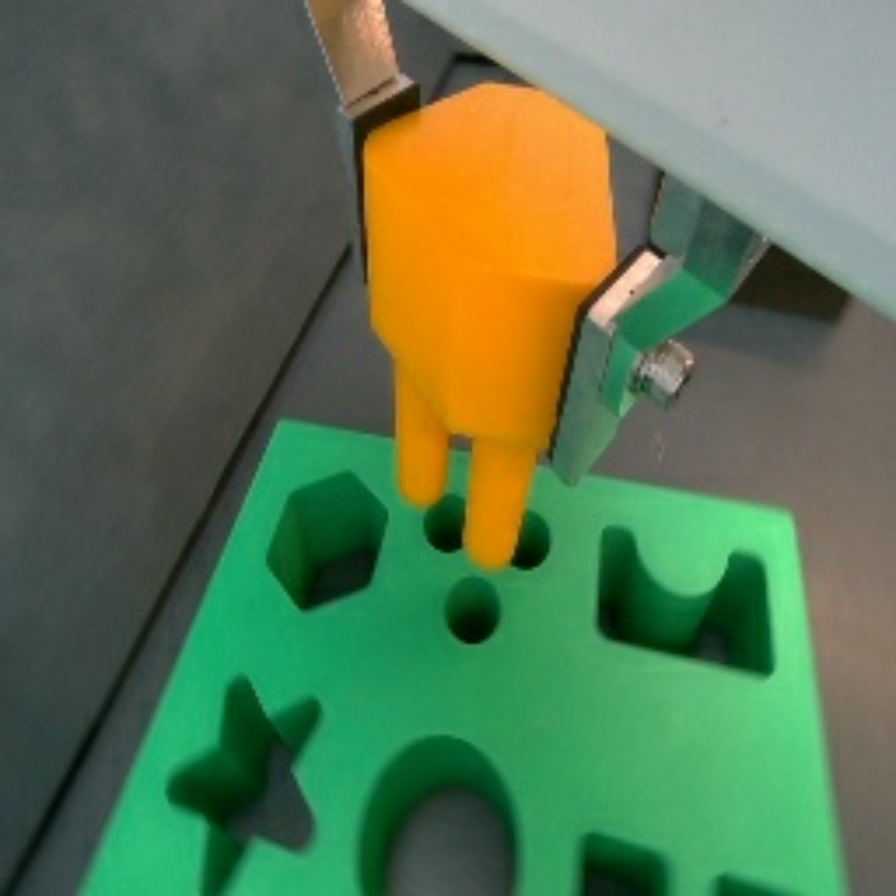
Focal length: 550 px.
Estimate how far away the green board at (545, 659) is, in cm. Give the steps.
True size ≈ 23.3 cm
Opposite edges: (180, 659), (810, 659)
Apparent size = 810 - 180 = 630 px
Distance = focal length × true size / apparent size = 550 × 23.3 / 630 = 20.3 cm
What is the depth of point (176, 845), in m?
0.18
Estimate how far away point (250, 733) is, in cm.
22.4
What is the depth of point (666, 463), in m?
0.29
